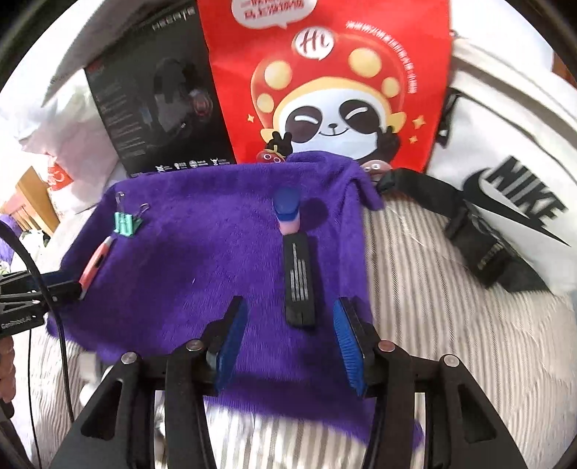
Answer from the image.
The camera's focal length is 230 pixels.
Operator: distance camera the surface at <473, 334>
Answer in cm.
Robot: Looks like 12.3 centimetres.
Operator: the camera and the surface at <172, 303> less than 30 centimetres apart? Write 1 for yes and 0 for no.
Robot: 1
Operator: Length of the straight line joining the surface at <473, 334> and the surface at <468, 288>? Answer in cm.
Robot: Approximately 4.4 centimetres.
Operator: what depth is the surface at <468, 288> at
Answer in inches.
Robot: Estimated at 5.9 inches.
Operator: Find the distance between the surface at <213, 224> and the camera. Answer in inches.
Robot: I'd say 8.7 inches.
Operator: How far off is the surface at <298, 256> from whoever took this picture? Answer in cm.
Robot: 17.4 centimetres from the camera.
